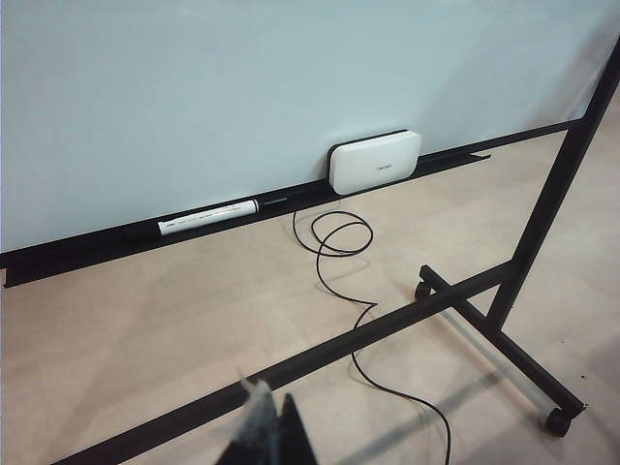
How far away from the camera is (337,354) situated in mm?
793

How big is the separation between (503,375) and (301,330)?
21.33 inches

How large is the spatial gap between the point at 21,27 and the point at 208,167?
0.623ft

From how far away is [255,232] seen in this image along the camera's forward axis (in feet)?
5.189

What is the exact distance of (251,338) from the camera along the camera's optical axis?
3.945ft

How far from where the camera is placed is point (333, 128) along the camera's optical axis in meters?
0.509

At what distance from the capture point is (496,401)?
1.086 metres

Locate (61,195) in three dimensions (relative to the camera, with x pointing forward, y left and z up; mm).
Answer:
(396, 230, 34)

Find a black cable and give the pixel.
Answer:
[334,252]

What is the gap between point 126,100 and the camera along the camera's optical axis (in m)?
0.378

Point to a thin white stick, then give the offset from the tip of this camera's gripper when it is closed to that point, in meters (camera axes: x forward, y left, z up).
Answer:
(208, 216), offset (0.376, 0.108, 0.056)

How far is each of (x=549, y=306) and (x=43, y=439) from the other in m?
1.390

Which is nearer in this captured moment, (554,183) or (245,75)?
(245,75)

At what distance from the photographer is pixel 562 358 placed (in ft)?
3.940

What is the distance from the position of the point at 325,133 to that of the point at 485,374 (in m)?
0.910

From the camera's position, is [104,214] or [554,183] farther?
[554,183]

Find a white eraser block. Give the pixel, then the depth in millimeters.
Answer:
[375,161], 534 millimeters

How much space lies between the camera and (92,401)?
103.3 centimetres

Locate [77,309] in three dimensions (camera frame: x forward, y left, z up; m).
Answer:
(1.252, 0.684, -0.215)
